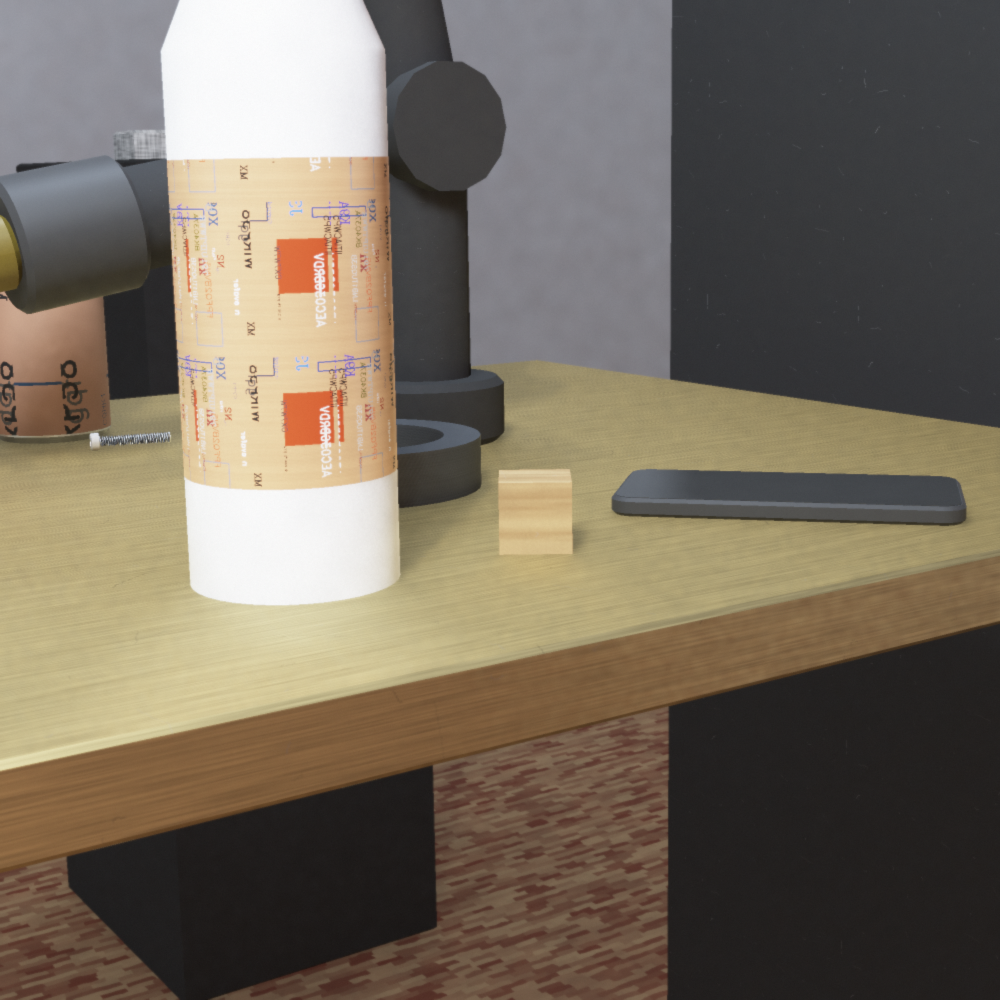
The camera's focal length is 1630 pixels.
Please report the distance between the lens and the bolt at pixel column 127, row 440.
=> Depth: 34.8 inches.
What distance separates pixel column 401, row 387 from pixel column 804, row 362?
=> Looks like 18.5 inches.
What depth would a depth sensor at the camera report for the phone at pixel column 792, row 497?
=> Estimated at 26.9 inches.
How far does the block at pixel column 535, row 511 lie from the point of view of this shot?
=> 24.5 inches, roughly.
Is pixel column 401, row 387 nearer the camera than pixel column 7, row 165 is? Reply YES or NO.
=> YES
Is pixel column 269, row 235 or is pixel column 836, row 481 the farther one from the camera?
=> pixel column 836, row 481
